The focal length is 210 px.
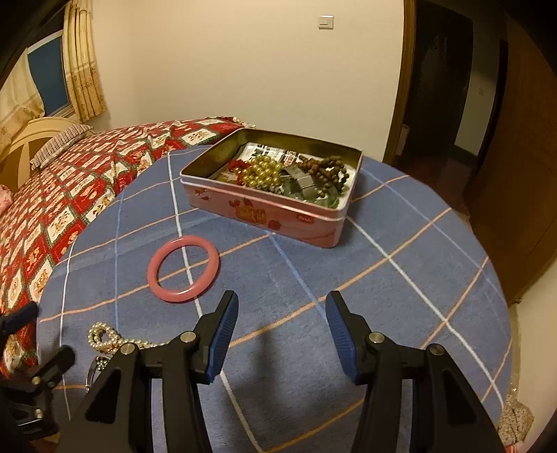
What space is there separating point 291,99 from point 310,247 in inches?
51.11

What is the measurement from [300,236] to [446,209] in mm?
219

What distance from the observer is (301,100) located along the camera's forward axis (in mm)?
1133

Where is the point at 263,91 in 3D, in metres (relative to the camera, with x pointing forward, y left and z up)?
(1.165, 0.118, 0.981)

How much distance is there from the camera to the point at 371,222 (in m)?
0.232

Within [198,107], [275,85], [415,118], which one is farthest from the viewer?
[415,118]

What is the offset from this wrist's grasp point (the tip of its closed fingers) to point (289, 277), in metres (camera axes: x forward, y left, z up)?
(0.059, -0.006, 0.003)

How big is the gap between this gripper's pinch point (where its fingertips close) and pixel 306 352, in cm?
5.2

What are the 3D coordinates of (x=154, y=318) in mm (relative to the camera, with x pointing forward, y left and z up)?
(159, 114, -71)

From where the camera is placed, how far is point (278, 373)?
0.132 m

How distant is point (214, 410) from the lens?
0.363ft

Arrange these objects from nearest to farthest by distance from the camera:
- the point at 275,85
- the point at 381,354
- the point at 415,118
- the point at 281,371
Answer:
1. the point at 381,354
2. the point at 281,371
3. the point at 275,85
4. the point at 415,118

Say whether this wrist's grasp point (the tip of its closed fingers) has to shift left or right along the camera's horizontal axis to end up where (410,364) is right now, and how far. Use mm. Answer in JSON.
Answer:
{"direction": "right", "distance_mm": 49}

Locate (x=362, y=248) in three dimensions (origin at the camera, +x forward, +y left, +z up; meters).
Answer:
(0.208, -0.083, -0.009)

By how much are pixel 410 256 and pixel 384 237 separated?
0.120ft

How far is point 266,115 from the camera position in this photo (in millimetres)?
1298

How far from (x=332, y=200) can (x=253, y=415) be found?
223 millimetres

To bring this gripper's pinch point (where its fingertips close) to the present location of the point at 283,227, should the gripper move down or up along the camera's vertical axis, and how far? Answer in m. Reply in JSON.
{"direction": "up", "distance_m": 0.050}

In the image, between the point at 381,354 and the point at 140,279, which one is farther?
the point at 140,279

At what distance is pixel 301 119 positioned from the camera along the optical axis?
122.9cm

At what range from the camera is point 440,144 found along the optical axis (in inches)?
77.72

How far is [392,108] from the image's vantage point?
94.0 centimetres

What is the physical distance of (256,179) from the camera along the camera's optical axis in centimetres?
27.5

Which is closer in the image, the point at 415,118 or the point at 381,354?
the point at 381,354

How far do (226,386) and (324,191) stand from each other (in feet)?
0.720

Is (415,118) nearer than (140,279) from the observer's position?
No

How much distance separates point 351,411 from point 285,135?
33.8 centimetres
